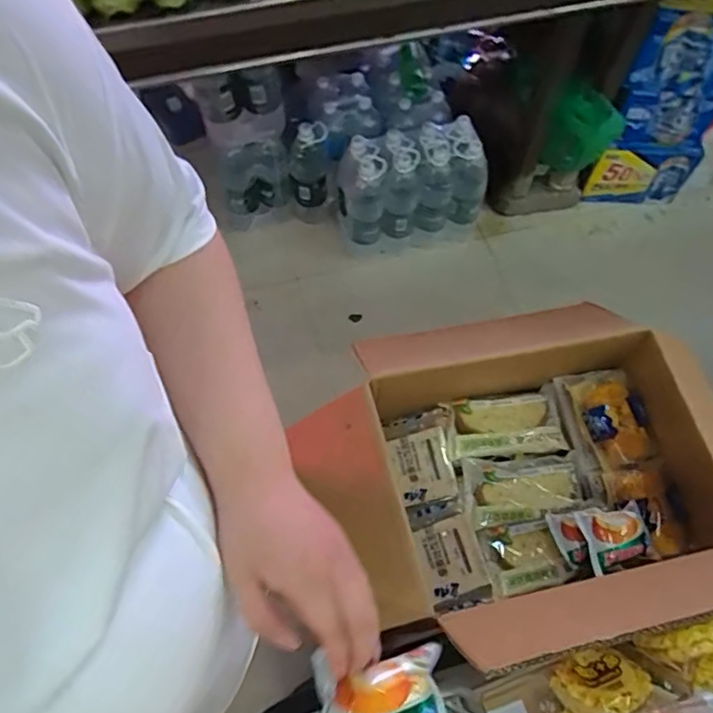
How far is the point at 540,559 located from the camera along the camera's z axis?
2.490 ft

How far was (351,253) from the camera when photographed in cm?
188.7

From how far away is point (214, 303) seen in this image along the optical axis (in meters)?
0.45

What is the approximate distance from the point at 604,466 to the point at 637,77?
122.4cm

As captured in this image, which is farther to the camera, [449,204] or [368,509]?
[449,204]

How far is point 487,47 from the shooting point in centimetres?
184.1

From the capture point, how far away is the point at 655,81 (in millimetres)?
1554

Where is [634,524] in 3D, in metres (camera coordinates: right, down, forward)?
(0.362, 0.219, 0.727)

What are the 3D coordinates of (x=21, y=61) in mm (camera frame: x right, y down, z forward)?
(-130, -114, 237)

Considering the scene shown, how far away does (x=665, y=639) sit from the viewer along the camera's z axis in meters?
0.52

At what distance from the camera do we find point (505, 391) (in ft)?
2.90

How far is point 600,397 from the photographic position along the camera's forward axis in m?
0.82

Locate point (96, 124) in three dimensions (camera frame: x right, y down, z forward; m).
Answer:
(-0.121, -0.107, 0.279)

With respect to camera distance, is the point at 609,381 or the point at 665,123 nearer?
the point at 609,381

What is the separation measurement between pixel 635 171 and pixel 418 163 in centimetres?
71.3

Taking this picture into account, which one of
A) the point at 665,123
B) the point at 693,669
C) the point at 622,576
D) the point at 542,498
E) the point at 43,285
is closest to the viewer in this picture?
the point at 43,285

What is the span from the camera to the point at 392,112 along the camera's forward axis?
174.3 cm

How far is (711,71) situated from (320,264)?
1144mm

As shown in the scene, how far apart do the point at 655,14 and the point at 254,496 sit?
1.52 m

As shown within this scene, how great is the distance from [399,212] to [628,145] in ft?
2.33

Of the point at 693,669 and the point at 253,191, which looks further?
the point at 253,191

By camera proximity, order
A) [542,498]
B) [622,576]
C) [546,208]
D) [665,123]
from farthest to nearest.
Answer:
1. [546,208]
2. [665,123]
3. [542,498]
4. [622,576]

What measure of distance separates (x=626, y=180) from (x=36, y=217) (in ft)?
6.36
